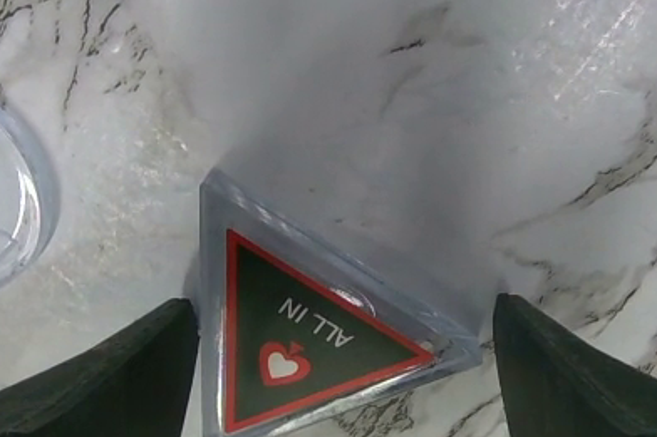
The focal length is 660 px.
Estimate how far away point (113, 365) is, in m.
0.10
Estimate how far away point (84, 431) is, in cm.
9.3
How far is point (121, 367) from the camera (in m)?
0.11
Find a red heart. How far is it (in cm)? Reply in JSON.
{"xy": [284, 365], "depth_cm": 14.7}
